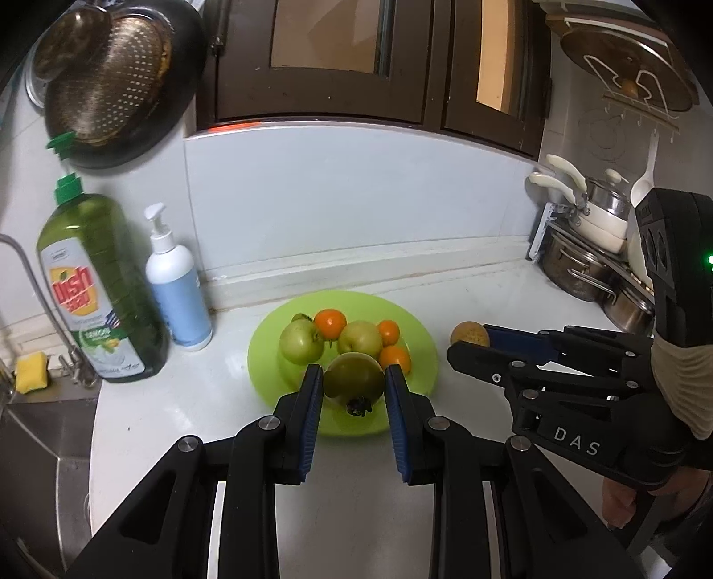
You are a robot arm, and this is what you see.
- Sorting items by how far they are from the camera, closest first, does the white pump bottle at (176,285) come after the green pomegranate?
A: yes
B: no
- A
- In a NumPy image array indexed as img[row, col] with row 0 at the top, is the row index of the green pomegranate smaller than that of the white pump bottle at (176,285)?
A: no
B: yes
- A
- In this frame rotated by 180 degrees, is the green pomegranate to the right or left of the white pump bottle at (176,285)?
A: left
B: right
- A
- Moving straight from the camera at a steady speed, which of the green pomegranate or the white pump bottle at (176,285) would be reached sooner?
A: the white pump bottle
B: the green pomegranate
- B
